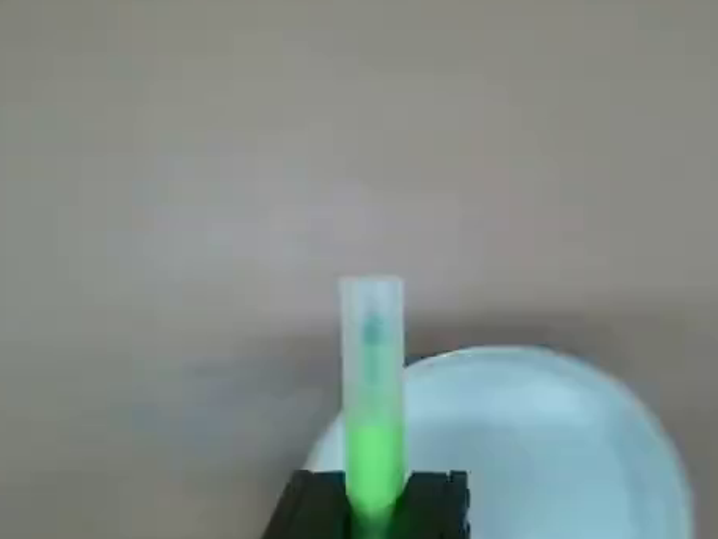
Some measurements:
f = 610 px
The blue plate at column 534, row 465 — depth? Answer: 11.1 inches
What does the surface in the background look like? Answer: A plain grayish-beige surface
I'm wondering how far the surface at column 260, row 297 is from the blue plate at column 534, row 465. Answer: 6.2 inches
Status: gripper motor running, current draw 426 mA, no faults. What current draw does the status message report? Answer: 426 mA
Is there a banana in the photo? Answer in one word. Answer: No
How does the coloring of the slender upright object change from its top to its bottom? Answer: It goes from a pale, translucent top to a bright green lower part.
